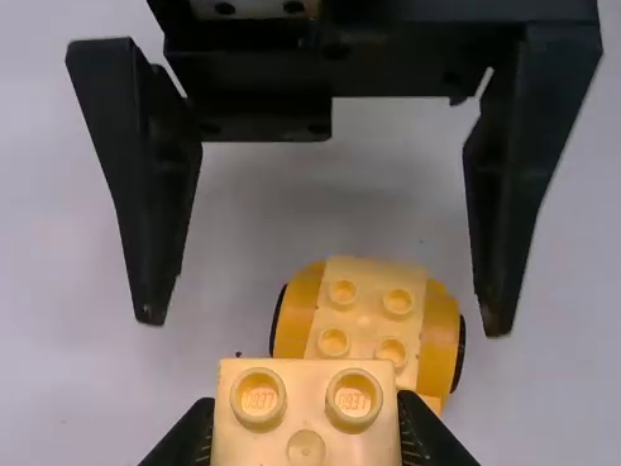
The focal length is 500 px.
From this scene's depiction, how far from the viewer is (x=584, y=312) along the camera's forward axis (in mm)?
187

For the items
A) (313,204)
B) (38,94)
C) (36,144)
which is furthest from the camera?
(38,94)

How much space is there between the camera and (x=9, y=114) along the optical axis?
26.2 centimetres

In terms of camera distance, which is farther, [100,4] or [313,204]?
[100,4]

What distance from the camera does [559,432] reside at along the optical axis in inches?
6.36

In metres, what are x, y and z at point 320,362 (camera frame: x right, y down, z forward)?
(0.002, 0.024, 0.089)

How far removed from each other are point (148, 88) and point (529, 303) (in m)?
0.15

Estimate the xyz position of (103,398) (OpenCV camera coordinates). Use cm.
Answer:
(-7.3, 5.8, 17.1)

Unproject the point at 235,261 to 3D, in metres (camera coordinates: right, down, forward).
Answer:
(-0.031, 0.012, 0.204)

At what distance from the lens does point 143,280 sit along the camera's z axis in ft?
0.45

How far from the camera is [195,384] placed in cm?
17.4

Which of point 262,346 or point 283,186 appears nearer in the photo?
point 262,346

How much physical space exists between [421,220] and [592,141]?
0.329ft

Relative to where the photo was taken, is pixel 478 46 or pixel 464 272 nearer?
pixel 478 46

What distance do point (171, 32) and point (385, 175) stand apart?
11.6 cm

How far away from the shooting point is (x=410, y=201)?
0.22m

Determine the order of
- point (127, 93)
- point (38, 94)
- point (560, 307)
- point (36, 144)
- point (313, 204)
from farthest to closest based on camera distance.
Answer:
point (38, 94) > point (36, 144) > point (313, 204) > point (560, 307) > point (127, 93)

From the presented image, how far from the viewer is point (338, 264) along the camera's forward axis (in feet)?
0.51

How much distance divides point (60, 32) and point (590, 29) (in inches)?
11.80

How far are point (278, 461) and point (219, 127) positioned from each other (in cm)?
12.9

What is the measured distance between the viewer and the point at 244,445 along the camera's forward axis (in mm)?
82

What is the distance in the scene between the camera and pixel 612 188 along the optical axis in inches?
8.74

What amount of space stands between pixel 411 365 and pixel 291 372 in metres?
0.06
